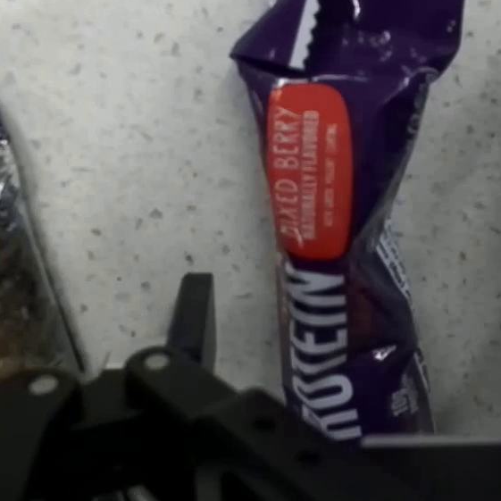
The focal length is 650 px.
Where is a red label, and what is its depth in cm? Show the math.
Location: (328, 178)
Edges: (309, 83), (309, 259)
Apparent size = 259 − 83 = 176 px
Real size ≈ 3.7 cm
Distance from the camera = focal length × real size / apparent size = 650 × 3.7 / 176 = 13.7 cm
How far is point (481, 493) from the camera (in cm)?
8.4
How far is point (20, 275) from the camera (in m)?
0.15
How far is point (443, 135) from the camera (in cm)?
16.2
